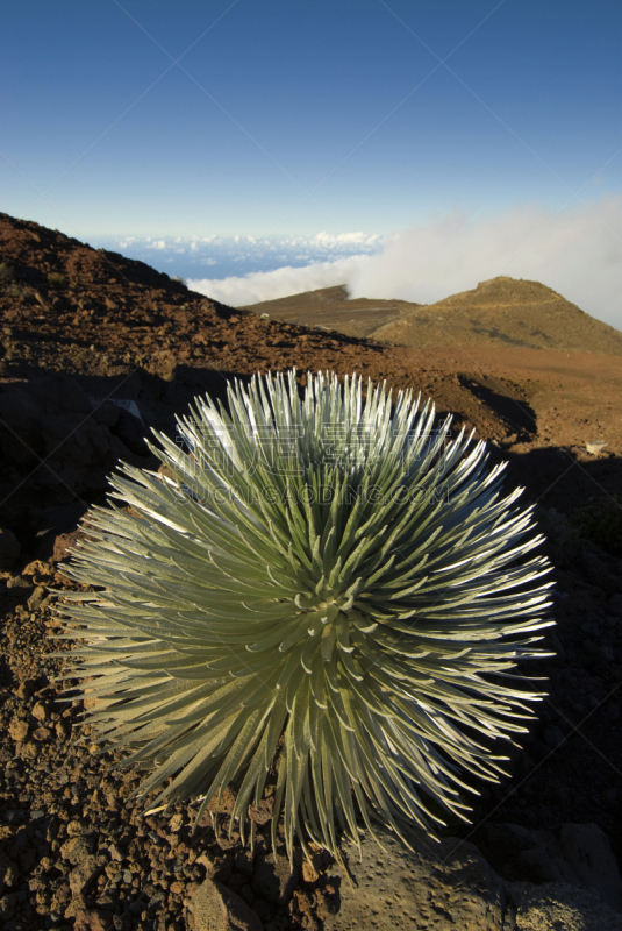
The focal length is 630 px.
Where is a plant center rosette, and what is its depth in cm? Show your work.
Position in the image: (312, 611)
Edge pixels: (74, 594), (552, 622)
Size in the image = √((552 - 74)² + (622 - 594)²) = 479 px
Real size ≈ 50.0 cm
Depth = focal length × real size / size in the image = 630 × 50.0 / 479 = 65.8 cm
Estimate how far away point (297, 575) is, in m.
0.67
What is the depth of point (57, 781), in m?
0.66
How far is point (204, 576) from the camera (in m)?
0.66
